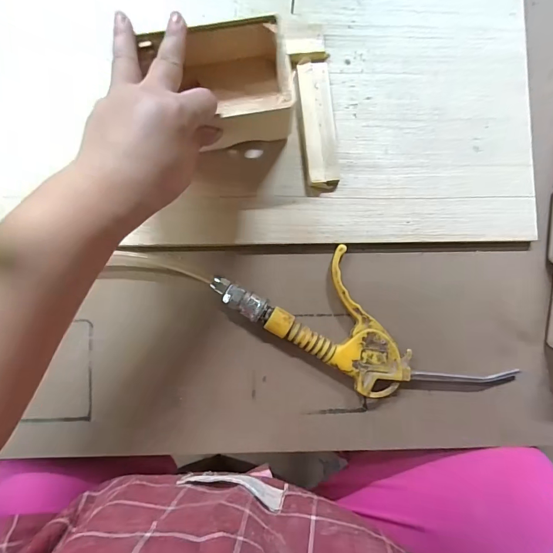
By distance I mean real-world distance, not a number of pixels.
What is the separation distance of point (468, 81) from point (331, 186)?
155 mm

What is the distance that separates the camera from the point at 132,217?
20.7 cm

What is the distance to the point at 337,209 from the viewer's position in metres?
0.304

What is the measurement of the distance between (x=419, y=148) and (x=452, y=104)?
5.0cm

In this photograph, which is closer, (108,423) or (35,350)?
(35,350)

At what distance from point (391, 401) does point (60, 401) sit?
0.281 m

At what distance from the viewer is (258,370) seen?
0.303 meters

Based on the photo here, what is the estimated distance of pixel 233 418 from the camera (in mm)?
299

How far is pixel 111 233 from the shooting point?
19.8 centimetres

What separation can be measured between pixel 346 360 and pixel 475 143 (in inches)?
8.80

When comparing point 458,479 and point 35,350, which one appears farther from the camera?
point 458,479

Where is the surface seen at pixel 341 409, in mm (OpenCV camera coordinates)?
(56, 114, 299)

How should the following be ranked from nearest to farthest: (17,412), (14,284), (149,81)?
(14,284) → (17,412) → (149,81)

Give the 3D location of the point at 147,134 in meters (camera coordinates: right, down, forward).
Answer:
(-0.074, -0.082, 0.202)

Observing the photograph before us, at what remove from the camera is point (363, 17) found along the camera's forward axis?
315 mm

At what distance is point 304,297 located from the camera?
0.307 meters

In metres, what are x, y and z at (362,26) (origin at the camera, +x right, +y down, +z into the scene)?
(0.077, -0.225, 0.314)

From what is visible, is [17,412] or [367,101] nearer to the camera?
[17,412]

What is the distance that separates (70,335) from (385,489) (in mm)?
314

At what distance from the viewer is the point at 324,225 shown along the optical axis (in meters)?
0.303

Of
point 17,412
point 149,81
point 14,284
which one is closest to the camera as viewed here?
point 14,284

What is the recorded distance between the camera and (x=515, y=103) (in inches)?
12.24
